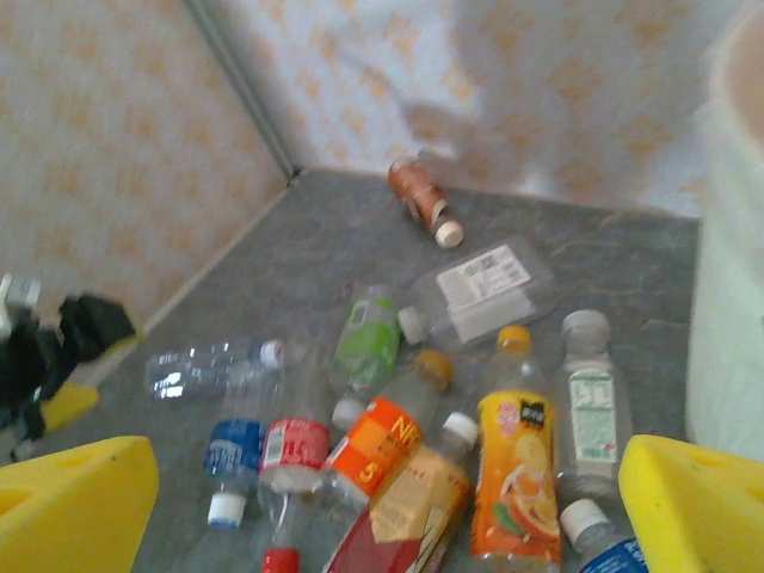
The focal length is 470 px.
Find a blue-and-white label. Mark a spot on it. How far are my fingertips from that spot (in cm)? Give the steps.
Where the fingertips would meet: pixel (388, 458), depth ≈ 9.3 cm
Blue-and-white label: pixel (236, 441), depth ≈ 44.8 cm
Forward = object depth − fingertip depth = 44.8 − 9.3 = 35.5 cm
Right of the fingertips ≈ -14.5 cm
Down from the fingertips ≈ 11.7 cm
Total distance = √(forward² + right² + down²) = √(35.5² + (-14.5)² + 11.7²) = 40.1 cm
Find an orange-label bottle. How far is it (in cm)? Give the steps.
Position in the image: (516, 513)
Edge pixels: (479, 477), (553, 477)
Size in pixels = 553 − 479 = 74 px
Actual size ≈ 5.5 cm
Distance = focal length × actual size ÷ size in pixels = 470 × 5.5 ÷ 74 = 34.9 cm
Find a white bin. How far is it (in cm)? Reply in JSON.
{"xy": [725, 376], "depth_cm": 25.1}
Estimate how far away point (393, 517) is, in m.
0.35
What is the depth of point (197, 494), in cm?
49.3
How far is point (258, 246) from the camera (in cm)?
77.2
